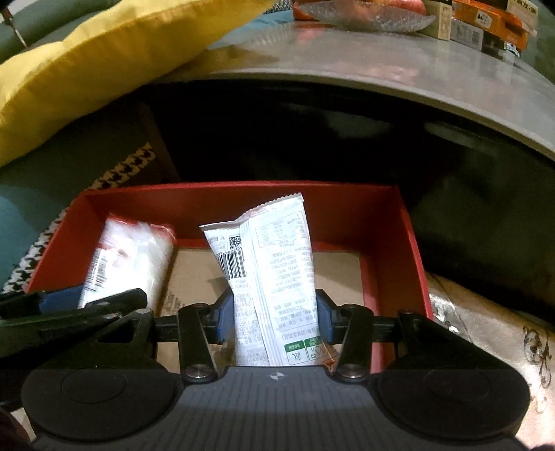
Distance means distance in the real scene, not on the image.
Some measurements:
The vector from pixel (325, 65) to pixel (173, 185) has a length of 5.5 inches.
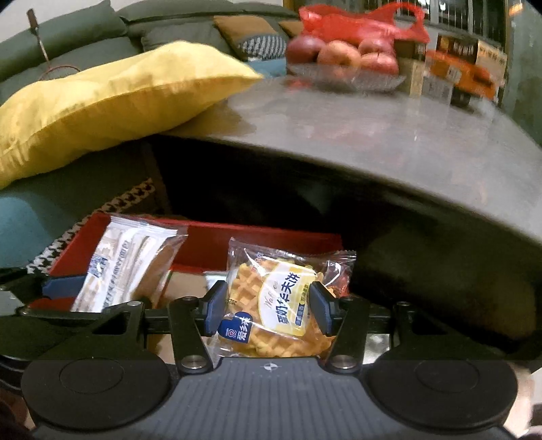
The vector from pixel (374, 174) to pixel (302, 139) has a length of 2.8 inches.
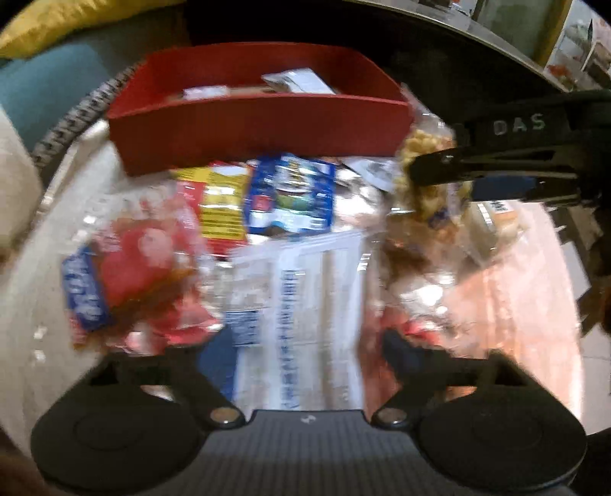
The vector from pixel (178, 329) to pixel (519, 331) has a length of 10.6 inches.
